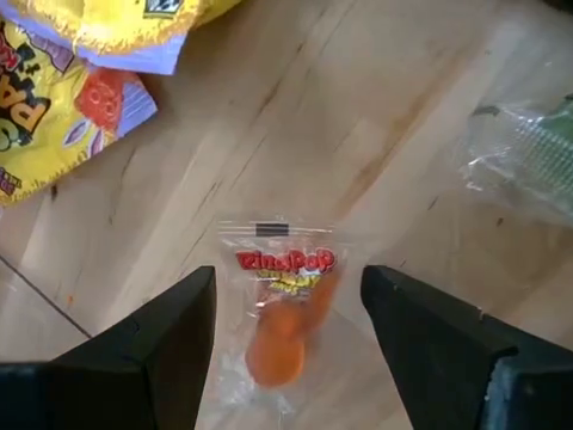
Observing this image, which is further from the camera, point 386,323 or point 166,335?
point 386,323

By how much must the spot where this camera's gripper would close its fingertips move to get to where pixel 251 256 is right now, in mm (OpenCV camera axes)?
(-15, -6, 10)

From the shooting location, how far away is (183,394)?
0.07 meters

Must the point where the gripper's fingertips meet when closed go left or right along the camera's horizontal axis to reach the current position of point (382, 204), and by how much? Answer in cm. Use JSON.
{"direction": "right", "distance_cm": 2.1}

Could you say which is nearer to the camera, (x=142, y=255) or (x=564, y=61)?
(x=564, y=61)

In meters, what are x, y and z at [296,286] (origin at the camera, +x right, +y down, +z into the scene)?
(0.003, 0.022, 0.119)

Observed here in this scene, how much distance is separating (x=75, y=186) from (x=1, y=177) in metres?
0.02

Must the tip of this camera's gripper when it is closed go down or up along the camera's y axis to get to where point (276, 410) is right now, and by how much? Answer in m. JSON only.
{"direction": "down", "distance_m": 0.050}

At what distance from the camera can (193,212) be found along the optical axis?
122 millimetres

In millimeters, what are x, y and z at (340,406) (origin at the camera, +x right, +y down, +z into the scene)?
(18, 63, 127)

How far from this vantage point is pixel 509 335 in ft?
0.23

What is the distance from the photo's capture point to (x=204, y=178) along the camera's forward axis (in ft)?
0.39

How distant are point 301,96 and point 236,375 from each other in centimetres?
9.7

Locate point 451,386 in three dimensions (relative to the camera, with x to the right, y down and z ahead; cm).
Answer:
(2.9, 3.1, 7.1)

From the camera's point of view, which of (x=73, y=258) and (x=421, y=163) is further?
(x=73, y=258)

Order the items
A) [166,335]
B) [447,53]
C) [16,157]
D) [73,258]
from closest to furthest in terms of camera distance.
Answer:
[166,335] < [447,53] < [16,157] < [73,258]

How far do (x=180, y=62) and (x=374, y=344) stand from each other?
10.0 centimetres

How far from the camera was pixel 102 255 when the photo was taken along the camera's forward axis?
0.14 metres

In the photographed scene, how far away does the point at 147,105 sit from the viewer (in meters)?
0.11

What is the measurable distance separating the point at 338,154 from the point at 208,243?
50mm

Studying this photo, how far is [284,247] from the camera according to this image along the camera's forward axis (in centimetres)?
11.6

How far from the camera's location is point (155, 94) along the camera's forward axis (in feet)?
0.37

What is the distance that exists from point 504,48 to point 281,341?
0.327 ft

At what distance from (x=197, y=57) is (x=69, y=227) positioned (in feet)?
0.26

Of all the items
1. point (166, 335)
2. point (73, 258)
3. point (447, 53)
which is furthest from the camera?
point (73, 258)

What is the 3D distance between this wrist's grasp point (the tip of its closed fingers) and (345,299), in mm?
16

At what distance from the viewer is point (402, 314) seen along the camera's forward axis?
3.46 inches
